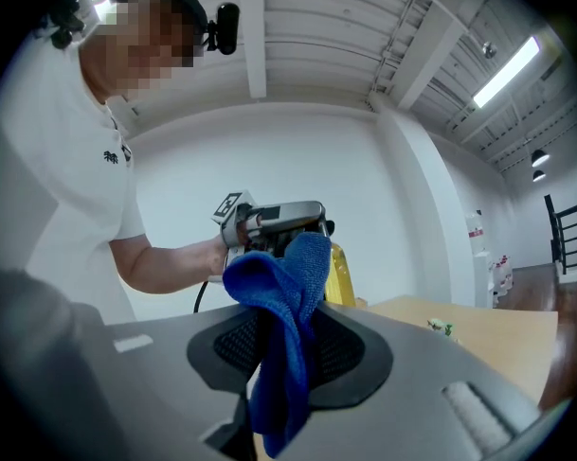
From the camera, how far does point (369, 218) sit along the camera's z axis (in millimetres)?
1015

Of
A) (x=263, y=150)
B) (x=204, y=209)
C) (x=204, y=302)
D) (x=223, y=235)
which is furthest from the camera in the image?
(x=263, y=150)

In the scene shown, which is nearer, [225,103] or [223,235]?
[223,235]

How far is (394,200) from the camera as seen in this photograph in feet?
3.491

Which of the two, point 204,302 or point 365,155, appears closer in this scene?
point 204,302

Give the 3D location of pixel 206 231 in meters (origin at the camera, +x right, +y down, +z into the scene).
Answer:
(-0.578, 0.006, 0.927)

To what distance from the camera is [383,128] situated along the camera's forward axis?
1.193 m

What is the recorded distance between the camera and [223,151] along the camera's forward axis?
1.080 metres

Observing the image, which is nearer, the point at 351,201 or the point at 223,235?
the point at 223,235

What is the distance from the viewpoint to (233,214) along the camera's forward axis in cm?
19.2

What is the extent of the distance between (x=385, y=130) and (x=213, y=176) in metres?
1.767

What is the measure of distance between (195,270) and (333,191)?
40.92 inches

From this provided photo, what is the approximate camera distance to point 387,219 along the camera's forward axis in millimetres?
1022

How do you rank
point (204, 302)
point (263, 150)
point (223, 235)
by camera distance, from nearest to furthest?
1. point (223, 235)
2. point (204, 302)
3. point (263, 150)

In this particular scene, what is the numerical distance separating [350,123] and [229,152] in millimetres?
1267

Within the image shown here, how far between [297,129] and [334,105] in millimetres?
532

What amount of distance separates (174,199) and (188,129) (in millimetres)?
842

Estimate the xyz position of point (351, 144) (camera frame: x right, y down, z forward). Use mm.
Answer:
(602, -825, 1175)

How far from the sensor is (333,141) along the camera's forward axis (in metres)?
1.166

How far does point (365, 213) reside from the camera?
3.351 feet

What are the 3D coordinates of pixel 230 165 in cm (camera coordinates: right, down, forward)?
(-46.7, -52.7, 105.4)

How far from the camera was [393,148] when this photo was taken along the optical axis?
1.131 metres

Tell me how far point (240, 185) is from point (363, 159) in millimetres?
1098
